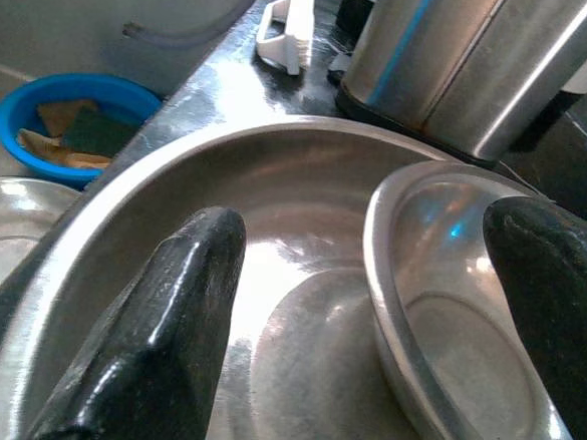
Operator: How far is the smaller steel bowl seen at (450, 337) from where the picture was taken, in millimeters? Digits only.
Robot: 151
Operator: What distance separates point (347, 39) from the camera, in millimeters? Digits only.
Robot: 302
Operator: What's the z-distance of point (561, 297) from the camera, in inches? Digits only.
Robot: 2.8
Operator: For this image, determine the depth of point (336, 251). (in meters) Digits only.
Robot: 0.162
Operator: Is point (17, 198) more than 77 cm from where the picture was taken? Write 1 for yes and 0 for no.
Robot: 0
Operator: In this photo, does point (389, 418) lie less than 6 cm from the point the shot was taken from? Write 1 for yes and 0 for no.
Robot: 0
